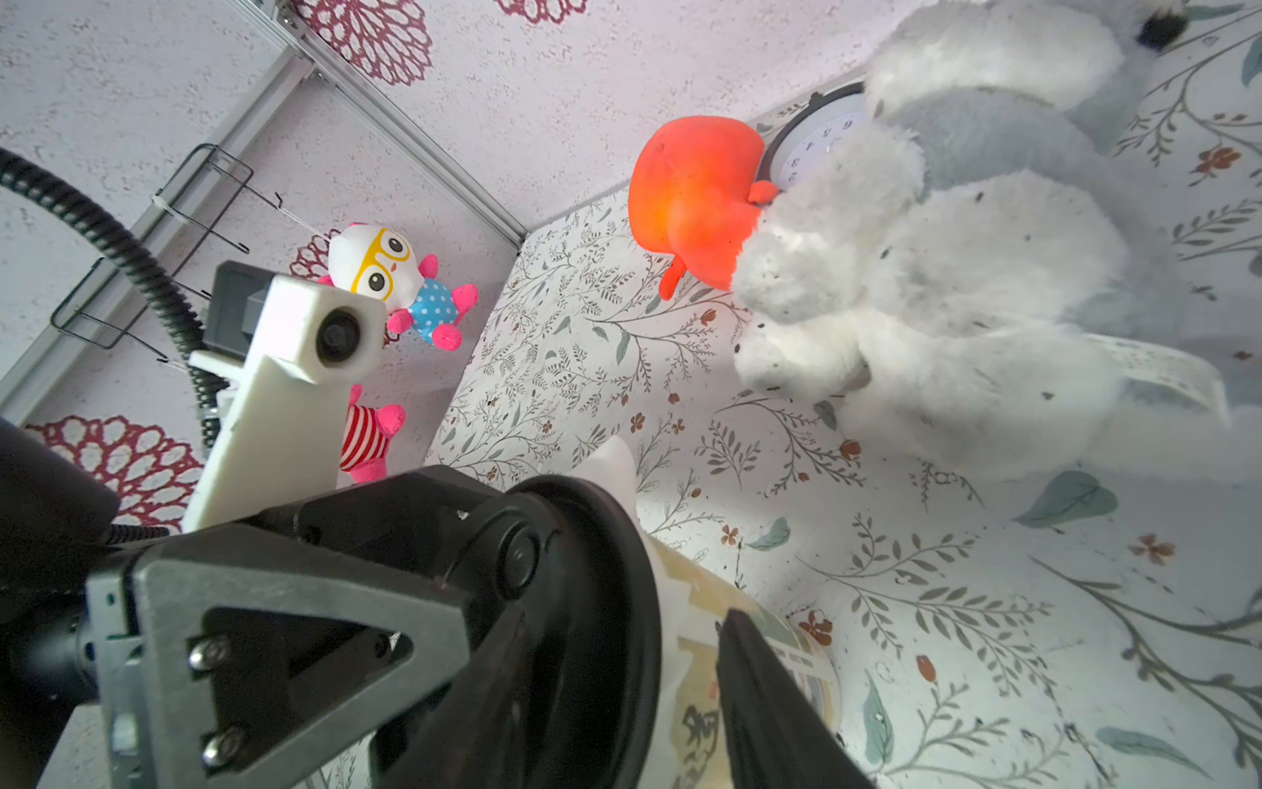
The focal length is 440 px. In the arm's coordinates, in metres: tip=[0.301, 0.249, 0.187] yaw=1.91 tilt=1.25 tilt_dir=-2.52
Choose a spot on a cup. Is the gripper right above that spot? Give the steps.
Cup: pixel (806, 655)
Spot straight below the gripper: (636, 640)
Error right in the picture ≈ -0.014 m, ignoring height (the point only appears right of the landing spot because of the viewpoint)
Error up in the picture ≈ 0.017 m, ignoring height (the point only appears below the landing spot because of the viewpoint)
Picture right, in the arm's axes = (cos(yaw), sin(yaw)) = (cos(1.91), sin(1.91)) = (-0.333, 0.943)
Picture up, in the arm's axes = (-sin(yaw), cos(yaw)) = (-0.943, -0.333)
Move = error right × picture right + error up × picture up = -0.014 × (-0.333, 0.943) + 0.017 × (-0.943, -0.333) = (-0.011, -0.019) m
Goal = tip + move = (0.301, 0.249) + (-0.011, -0.019) = (0.290, 0.230) m
Distance to move = √((-0.011)² + (-0.019)²) = 0.022 m
Lined up (within 0.02 m)? 0.022 ≥ 0.02, so no
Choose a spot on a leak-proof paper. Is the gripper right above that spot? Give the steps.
Leak-proof paper: pixel (681, 636)
Spot straight below the gripper: (636, 640)
Error right in the picture ≈ 0.001 m
Error up in the picture ≈ 0.004 m
Picture right, in the arm's axes = (cos(yaw), sin(yaw)) = (cos(1.91), sin(1.91)) = (-0.333, 0.943)
Picture up, in the arm's axes = (-sin(yaw), cos(yaw)) = (-0.943, -0.333)
Move = error right × picture right + error up × picture up = 0.001 × (-0.333, 0.943) + 0.004 × (-0.943, -0.333) = (-0.004, 0.000) m
Goal = tip + move = (0.301, 0.249) + (-0.004, 0.000) = (0.297, 0.249) m
Distance to move = √((-0.004)² + 0.000²) = 0.004 m
Lined up (within 0.02 m)? 0.004 < 0.02, so yes
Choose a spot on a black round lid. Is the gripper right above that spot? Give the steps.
Black round lid: pixel (599, 599)
Spot straight below the gripper: (636, 640)
Error right in the picture ≈ -0.006 m
Error up in the picture ≈ 0.009 m
Picture right, in the arm's axes = (cos(yaw), sin(yaw)) = (cos(1.91), sin(1.91)) = (-0.333, 0.943)
Picture up, in the arm's axes = (-sin(yaw), cos(yaw)) = (-0.943, -0.333)
Move = error right × picture right + error up × picture up = -0.006 × (-0.333, 0.943) + 0.009 × (-0.943, -0.333) = (-0.006, -0.009) m
Goal = tip + move = (0.301, 0.249) + (-0.006, -0.009) = (0.295, 0.240) m
Distance to move = √((-0.006)² + (-0.009)²) = 0.011 m
Lined up (within 0.02 m)? 0.011 < 0.02, so yes
